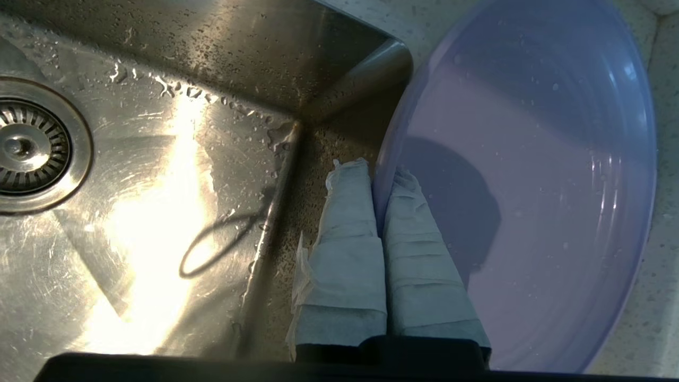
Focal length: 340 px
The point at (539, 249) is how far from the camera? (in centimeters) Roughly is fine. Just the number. 20
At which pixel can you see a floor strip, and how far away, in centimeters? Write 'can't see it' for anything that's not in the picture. can't see it
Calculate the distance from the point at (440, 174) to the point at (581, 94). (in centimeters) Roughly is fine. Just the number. 11
